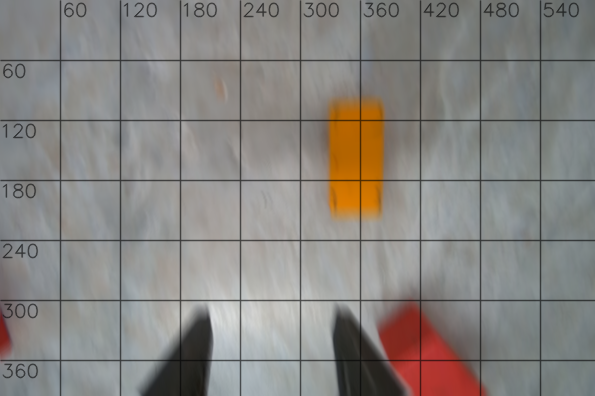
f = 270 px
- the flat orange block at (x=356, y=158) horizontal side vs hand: right
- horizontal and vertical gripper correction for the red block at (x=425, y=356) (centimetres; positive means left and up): [-8.3, -5.8]
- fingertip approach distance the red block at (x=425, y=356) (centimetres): 2.5
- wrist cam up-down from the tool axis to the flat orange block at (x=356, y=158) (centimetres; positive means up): 2.7
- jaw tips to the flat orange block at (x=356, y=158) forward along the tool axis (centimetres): 7.6
